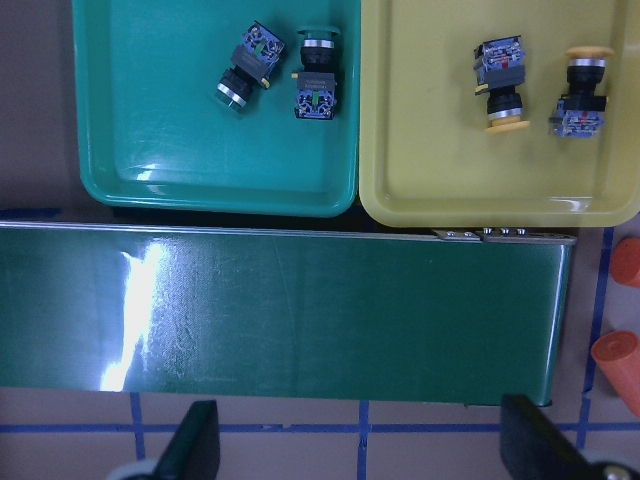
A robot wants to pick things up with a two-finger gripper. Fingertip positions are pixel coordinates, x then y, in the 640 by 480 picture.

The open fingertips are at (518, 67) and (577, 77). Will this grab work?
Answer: No

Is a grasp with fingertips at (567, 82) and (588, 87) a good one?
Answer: No

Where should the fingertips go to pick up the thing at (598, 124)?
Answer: [[563, 144], [582, 43]]

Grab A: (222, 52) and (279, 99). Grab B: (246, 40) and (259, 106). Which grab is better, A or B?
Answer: A

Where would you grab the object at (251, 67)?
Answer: [[224, 55], [282, 90]]

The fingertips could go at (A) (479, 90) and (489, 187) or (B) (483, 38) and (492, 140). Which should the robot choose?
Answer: B

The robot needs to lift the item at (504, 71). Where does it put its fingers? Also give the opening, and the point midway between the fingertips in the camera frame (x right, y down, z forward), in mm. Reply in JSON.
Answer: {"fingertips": [[454, 95], [530, 83]], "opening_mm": 69, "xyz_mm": [154, -136, 420]}

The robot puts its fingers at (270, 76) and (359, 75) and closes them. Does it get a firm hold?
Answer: No

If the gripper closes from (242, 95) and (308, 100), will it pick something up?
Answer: No

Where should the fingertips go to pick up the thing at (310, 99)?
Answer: [[308, 23], [319, 127]]

